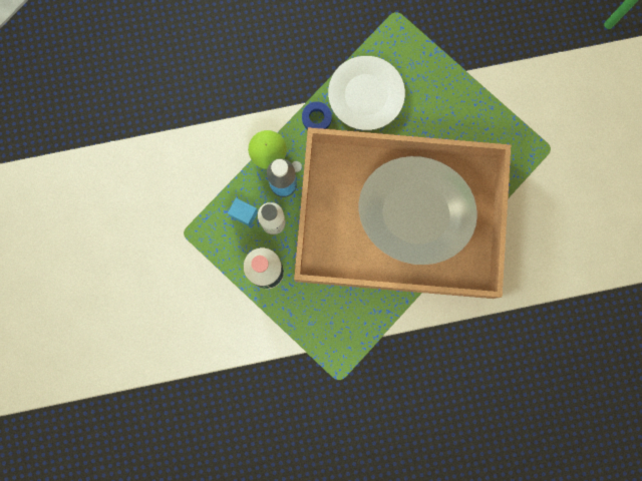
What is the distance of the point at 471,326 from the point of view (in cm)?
229.4

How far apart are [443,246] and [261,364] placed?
101.1cm

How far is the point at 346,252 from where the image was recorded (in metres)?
1.525

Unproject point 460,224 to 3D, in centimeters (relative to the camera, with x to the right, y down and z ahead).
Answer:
(26.9, -3.0, 144.9)

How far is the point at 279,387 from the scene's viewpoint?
89.40 inches

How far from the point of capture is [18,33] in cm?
240.1

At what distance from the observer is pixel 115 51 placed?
2395 millimetres

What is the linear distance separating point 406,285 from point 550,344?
3.356 ft

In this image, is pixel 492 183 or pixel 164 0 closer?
pixel 492 183

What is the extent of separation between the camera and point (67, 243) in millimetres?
1529

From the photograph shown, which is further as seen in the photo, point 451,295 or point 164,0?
point 164,0

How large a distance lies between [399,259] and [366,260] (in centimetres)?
13.0

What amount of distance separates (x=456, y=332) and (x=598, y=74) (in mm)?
967

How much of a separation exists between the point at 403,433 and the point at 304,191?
107.4 centimetres

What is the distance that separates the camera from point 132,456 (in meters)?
2.245

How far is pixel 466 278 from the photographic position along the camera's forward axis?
4.984 ft

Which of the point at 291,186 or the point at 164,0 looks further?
the point at 164,0

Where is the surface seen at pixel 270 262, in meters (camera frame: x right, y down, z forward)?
(-0.092, 0.039, 1.361)

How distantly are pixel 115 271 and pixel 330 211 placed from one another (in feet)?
1.478

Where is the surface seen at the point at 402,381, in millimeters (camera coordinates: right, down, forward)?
(247, 426, 2274)

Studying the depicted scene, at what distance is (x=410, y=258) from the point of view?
1412 mm
